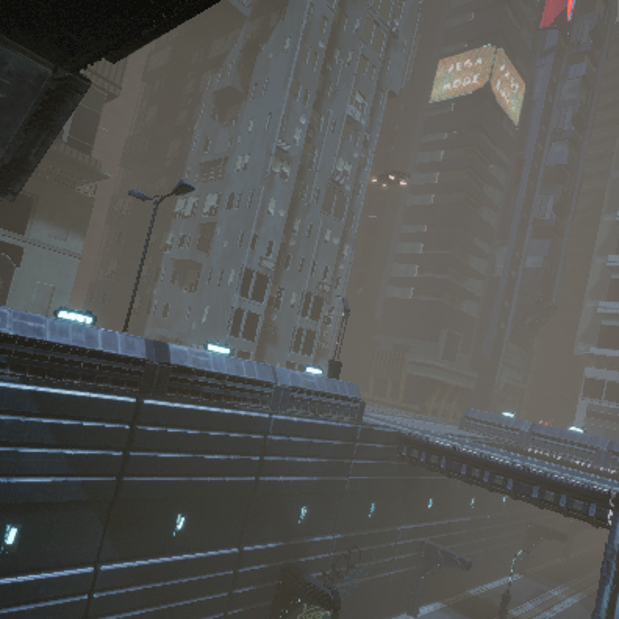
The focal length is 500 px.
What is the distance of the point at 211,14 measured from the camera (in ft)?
155

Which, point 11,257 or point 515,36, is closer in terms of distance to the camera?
point 11,257

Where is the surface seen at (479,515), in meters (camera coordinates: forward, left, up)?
(36.92, -13.61, -16.42)

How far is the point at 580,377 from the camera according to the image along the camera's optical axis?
72478 mm

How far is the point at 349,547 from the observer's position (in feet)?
86.6

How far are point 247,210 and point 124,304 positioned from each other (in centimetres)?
1786

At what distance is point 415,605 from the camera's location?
99.4 ft

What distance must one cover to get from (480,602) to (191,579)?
81.8 feet

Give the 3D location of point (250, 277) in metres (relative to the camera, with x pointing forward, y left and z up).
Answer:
(38.63, 4.00, 2.18)

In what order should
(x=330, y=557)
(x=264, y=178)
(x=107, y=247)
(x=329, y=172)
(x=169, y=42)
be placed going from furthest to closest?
1. (x=107, y=247)
2. (x=169, y=42)
3. (x=329, y=172)
4. (x=264, y=178)
5. (x=330, y=557)

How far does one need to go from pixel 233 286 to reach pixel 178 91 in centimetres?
2468

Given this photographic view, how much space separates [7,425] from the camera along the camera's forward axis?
1609cm

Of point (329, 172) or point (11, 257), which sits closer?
point (11, 257)

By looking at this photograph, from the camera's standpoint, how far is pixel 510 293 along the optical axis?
62162mm

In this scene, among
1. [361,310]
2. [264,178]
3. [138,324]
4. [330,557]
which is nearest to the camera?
[330,557]

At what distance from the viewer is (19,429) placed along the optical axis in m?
16.3

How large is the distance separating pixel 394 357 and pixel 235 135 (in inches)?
1122

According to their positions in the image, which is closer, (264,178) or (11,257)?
(11,257)

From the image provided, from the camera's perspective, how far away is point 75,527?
57.7ft

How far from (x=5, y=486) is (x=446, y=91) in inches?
2544

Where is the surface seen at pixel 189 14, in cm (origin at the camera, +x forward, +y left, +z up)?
(1166, 235, 607)

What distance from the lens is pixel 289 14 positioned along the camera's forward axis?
4110 cm

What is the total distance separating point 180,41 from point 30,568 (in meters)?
48.5
